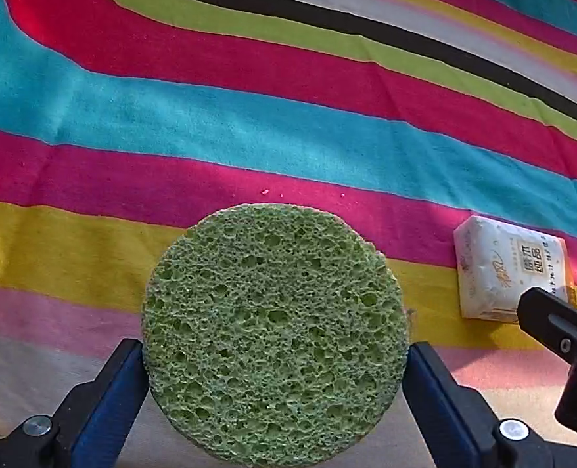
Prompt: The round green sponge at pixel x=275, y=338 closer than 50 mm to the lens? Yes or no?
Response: No

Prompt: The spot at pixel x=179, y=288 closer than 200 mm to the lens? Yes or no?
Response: Yes

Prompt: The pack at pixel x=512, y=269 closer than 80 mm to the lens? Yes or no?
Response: No

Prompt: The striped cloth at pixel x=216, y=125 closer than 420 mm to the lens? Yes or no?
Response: Yes

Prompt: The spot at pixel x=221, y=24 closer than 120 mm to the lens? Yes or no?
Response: No

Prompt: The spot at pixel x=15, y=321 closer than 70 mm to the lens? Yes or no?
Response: No

